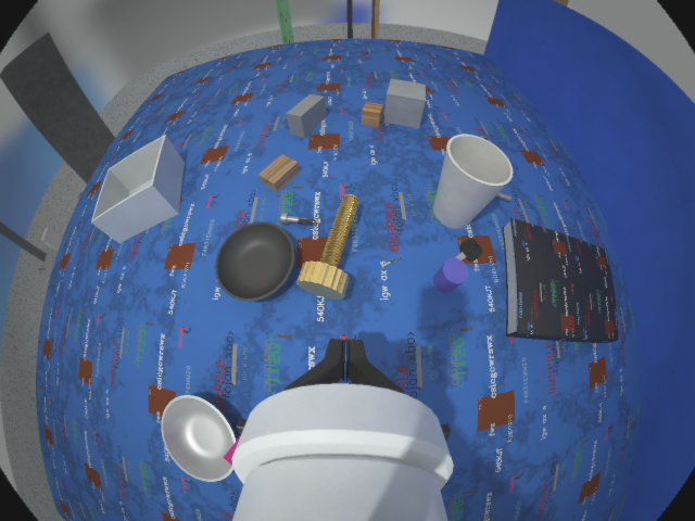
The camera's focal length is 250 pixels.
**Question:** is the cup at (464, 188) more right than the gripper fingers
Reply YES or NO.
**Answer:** YES

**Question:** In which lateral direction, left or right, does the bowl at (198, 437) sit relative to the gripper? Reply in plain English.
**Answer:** Relative to the end effector, the bowl at (198, 437) falls on the left.

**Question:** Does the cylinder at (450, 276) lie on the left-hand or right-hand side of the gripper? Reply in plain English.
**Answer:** With the gripper as reference, the cylinder at (450, 276) sits to the right.

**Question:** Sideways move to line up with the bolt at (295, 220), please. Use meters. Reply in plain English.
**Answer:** The lateral offset of the bolt at (295, 220) from the gripper fingertips is 0.061 meters to the left.

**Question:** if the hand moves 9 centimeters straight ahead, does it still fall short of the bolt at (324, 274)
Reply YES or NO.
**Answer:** NO

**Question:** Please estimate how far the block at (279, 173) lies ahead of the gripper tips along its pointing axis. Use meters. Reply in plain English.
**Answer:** The approach depth from the fingertips to the block at (279, 173) is about 0.186 meters.

